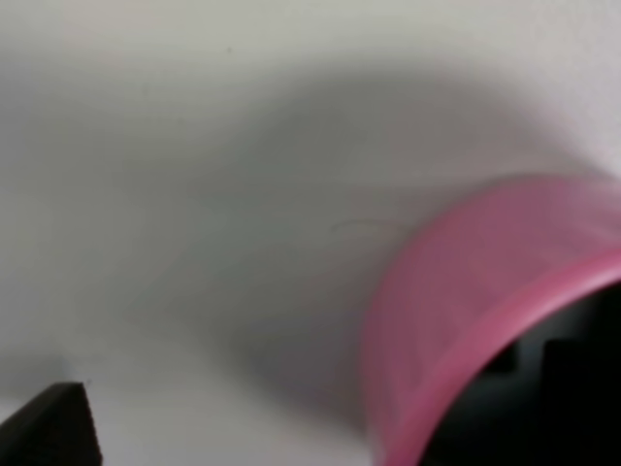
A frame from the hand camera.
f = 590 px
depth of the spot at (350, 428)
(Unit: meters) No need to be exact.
0.15 m

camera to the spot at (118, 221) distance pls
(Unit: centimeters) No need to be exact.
14 cm

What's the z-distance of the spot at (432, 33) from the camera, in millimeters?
131 mm

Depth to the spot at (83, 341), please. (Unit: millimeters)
146 mm

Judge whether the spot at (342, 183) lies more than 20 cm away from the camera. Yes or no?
No

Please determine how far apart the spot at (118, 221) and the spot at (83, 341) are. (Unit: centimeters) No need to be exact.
3 cm

